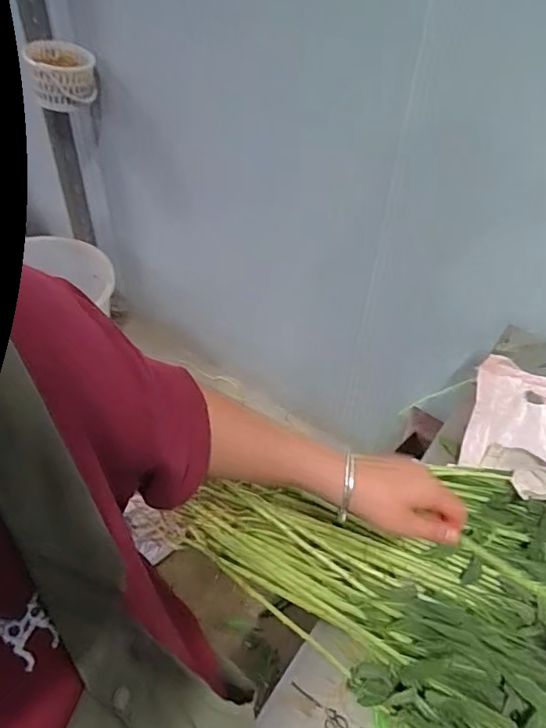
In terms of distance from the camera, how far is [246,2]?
96.9cm

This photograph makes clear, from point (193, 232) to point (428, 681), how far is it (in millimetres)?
1337

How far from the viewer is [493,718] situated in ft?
1.79

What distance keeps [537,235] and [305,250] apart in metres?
0.59

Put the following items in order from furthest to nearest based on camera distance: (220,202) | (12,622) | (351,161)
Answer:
1. (220,202)
2. (351,161)
3. (12,622)

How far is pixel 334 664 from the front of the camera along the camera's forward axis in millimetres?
623

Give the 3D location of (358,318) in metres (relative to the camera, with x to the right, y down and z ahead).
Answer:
(0.239, -0.125, 1.509)

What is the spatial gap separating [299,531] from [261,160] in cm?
90.4

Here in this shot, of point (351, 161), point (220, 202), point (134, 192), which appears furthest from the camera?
point (134, 192)

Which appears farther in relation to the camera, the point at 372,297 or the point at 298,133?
the point at 372,297

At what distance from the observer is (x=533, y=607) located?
2.081ft

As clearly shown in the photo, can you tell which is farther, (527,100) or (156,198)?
(156,198)

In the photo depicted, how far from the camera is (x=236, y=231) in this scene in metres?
1.53

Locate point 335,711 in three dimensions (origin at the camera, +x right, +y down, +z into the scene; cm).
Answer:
(6.8, 37.8, 58.8)

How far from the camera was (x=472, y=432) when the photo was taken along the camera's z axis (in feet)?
2.73

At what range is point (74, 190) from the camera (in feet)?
5.58

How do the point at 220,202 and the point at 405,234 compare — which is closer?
the point at 405,234

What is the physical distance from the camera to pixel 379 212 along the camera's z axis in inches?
46.35

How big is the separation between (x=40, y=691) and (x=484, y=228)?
3.512ft

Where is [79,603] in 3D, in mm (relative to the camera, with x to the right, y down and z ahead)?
(-78, 96, 219)

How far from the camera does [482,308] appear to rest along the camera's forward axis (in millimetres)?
1244

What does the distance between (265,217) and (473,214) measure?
0.56 m

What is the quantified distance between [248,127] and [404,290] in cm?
54.0
